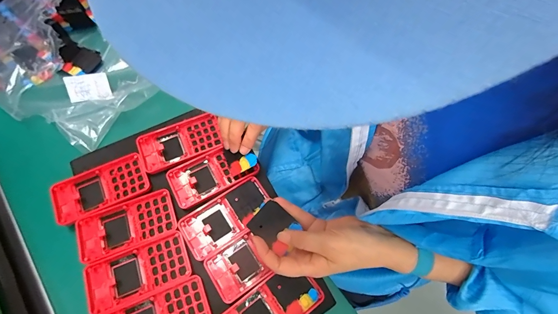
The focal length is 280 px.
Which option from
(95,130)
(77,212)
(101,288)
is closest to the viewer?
(101,288)

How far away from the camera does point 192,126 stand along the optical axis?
0.44m

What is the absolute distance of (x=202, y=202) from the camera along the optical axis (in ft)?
1.29

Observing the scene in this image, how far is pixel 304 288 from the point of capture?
0.35 m

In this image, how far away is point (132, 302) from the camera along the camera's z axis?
1.115 feet

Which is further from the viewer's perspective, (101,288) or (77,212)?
(77,212)

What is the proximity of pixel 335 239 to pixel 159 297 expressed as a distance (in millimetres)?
229

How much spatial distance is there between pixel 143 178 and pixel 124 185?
28 millimetres

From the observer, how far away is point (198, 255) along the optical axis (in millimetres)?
365

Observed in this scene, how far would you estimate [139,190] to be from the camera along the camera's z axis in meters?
0.40

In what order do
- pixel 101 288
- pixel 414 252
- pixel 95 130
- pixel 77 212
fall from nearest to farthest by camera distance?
pixel 414 252 < pixel 101 288 < pixel 77 212 < pixel 95 130

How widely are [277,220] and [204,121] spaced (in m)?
0.21

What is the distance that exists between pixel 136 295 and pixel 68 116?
0.28 meters

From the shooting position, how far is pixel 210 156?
42.0 cm

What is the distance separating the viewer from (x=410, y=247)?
312 mm

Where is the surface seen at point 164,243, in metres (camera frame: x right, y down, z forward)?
(-0.151, 0.114, 0.373)

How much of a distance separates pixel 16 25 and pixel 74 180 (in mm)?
316

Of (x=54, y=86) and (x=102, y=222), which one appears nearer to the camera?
(x=102, y=222)

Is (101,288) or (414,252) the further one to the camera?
(101,288)

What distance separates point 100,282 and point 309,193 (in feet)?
1.00

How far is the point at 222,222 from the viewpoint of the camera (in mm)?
386

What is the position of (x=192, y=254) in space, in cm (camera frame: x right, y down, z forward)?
(-11.1, 12.6, 36.5)

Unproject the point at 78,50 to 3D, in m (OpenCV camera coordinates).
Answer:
(-0.355, -0.190, 0.502)
